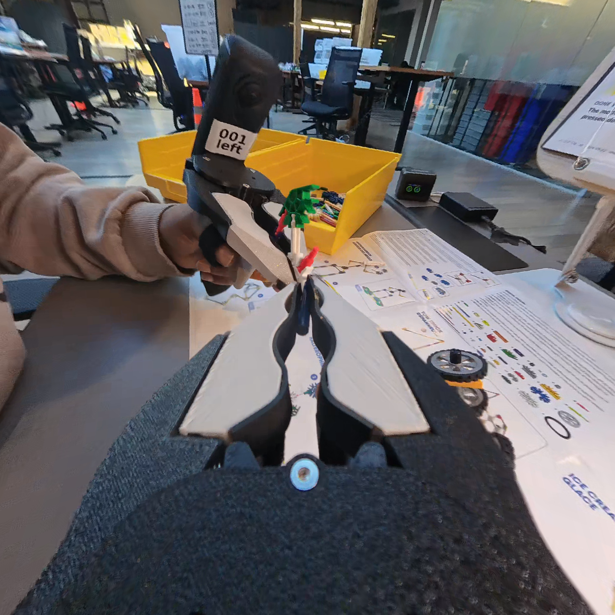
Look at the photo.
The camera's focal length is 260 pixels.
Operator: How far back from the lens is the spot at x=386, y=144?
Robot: Its depth is about 411.5 centimetres.
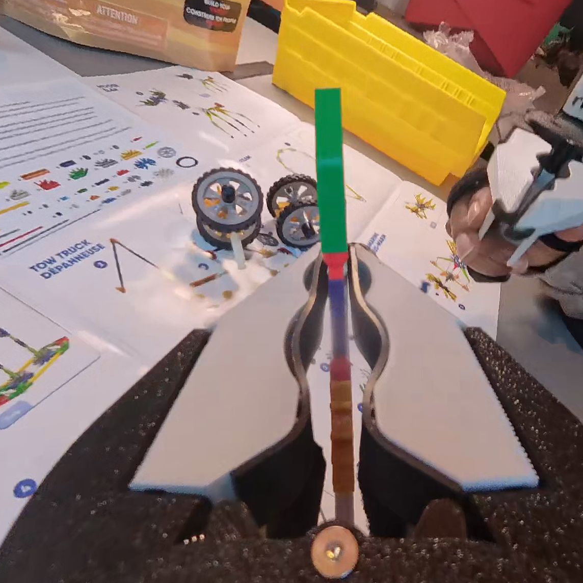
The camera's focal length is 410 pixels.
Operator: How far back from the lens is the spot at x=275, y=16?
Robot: Its depth is about 77.1 centimetres.
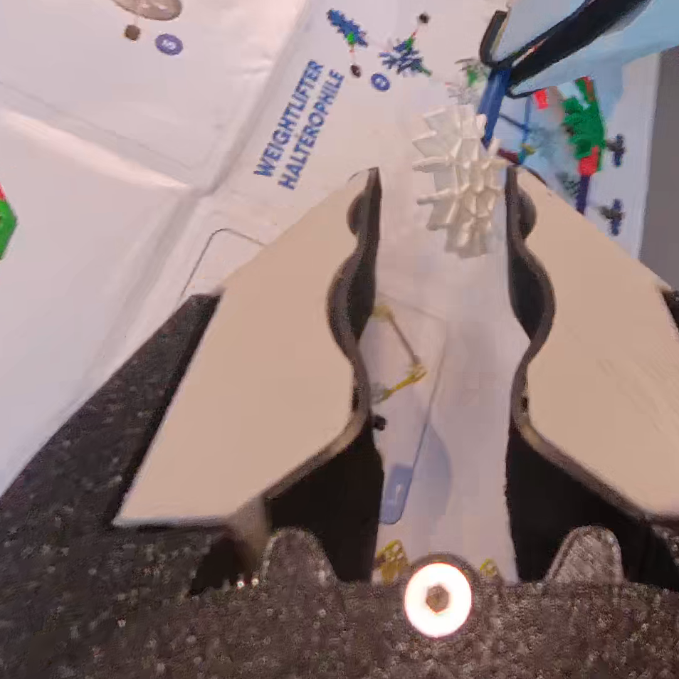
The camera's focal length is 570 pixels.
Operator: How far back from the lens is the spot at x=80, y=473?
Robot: Its depth is about 7.8 centimetres.
